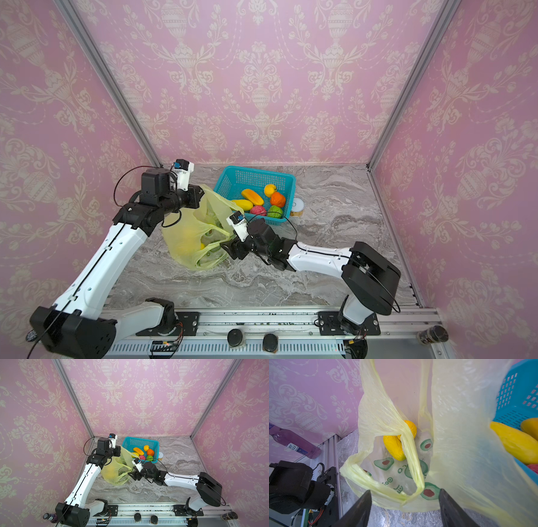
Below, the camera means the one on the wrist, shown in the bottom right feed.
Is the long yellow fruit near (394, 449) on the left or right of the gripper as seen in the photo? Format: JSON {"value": "left"}
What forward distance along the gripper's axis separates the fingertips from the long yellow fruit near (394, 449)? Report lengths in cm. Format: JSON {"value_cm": 18.0}
